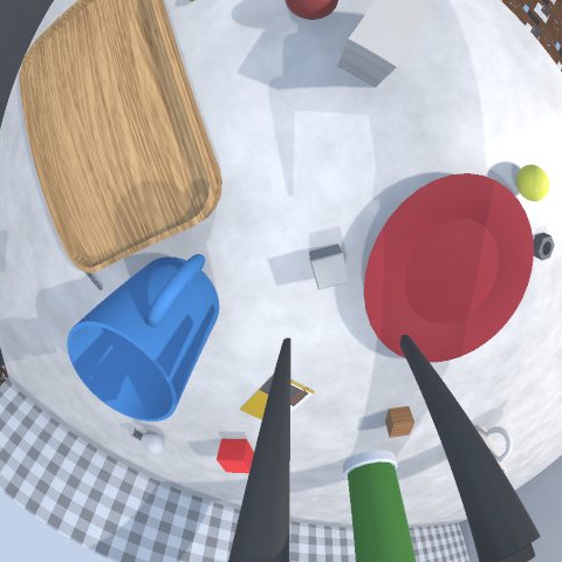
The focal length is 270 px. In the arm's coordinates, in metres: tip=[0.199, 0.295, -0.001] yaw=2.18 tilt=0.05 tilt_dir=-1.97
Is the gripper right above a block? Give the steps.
Block: at (383, 39)
Where the gripper would land: (333, 281)
Offset right in the picture ≈ 0.026 m
Offset up in the picture ≈ 0.175 m
Picture right, in the arm's axes = (cos(yaw), sin(yaw)) = (cos(2.18), sin(2.18)) = (-0.572, 0.820)
Picture up, in the arm's axes = (-sin(yaw), cos(yaw)) = (-0.820, -0.572)
Move = offset right * picture right + offset up * picture up = 0.026 * (-0.572, 0.820) + 0.175 * (-0.820, -0.572) = (-0.158, -0.079) m
New position = tip + move = (0.199, 0.295) + (-0.158, -0.079) = (0.041, 0.216) m
Length of the move = sqrt((-0.158)^2 + (-0.079)^2) = 0.177 m
Lined up (within 0.02 m)? 0.177 >= 0.02, so no
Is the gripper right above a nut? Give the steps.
Nut: at (547, 247)
Where the gripper would land: (333, 281)
Offset right in the picture ≈ 0.249 m
Offset up in the picture ≈ 0.035 m
Picture right, in the arm's axes = (cos(yaw), sin(yaw)) = (cos(2.18), sin(2.18)) = (-0.572, 0.820)
Picture up, in the arm's axes = (-sin(yaw), cos(yaw)) = (-0.820, -0.572)
Move = offset right * picture right + offset up * picture up = 0.249 * (-0.572, 0.820) + 0.035 * (-0.820, -0.572) = (-0.171, 0.184) m
New position = tip + move = (0.199, 0.295) + (-0.171, 0.184) = (0.028, 0.479) m
Length of the move = sqrt((-0.171)^2 + 0.184^2) = 0.251 m
Lined up (within 0.02 m)? 0.251 >= 0.02, so no
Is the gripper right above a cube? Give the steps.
Cube: at (328, 266)
Where the gripper would land: (333, 281)
Offset right in the picture ≈ -0.004 m
Offset up in the picture ≈ 0.012 m
Picture right, in the arm's axes = (cos(yaw), sin(yaw)) = (cos(2.18), sin(2.18)) = (-0.572, 0.820)
Picture up, in the arm's axes = (-sin(yaw), cos(yaw)) = (-0.820, -0.572)
Move = offset right * picture right + offset up * picture up = -0.004 * (-0.572, 0.820) + 0.012 * (-0.820, -0.572) = (-0.008, -0.010) m
New position = tip + move = (0.199, 0.295) + (-0.008, -0.010) = (0.191, 0.285) m
Length of the move = sqrt((-0.008)^2 + (-0.010)^2) = 0.013 m
Lined up (within 0.02 m)? 0.013 < 0.02, so yes
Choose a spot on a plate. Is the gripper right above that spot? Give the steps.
Plate: at (449, 267)
Where the gripper would land: (333, 281)
Offset right in the picture ≈ 0.114 m
Offset up in the picture ≈ 0.006 m
Picture right, in the arm's axes = (cos(yaw), sin(yaw)) = (cos(2.18), sin(2.18)) = (-0.572, 0.820)
Picture up, in the arm's axes = (-sin(yaw), cos(yaw)) = (-0.820, -0.572)
Move = offset right * picture right + offset up * picture up = 0.114 * (-0.572, 0.820) + 0.006 * (-0.820, -0.572) = (-0.070, 0.090) m
New position = tip + move = (0.199, 0.295) + (-0.070, 0.090) = (0.129, 0.385) m
Length of the move = sqrt((-0.070)^2 + 0.090^2) = 0.114 m
Lined up (within 0.02 m)? 0.114 >= 0.02, so no
